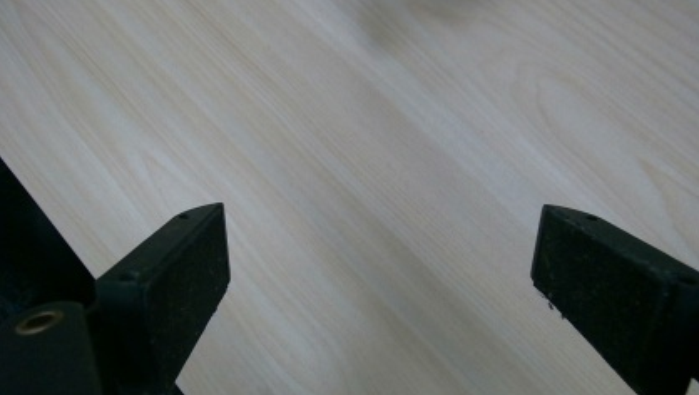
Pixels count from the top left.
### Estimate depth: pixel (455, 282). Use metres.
Maybe 0.19 metres.

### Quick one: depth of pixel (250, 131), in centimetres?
Around 21 centimetres.

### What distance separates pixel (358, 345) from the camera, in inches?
7 inches.

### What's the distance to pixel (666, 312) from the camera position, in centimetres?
I'd estimate 6 centimetres.

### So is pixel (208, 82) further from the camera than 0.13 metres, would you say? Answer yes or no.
yes

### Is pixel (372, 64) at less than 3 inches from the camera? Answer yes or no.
no

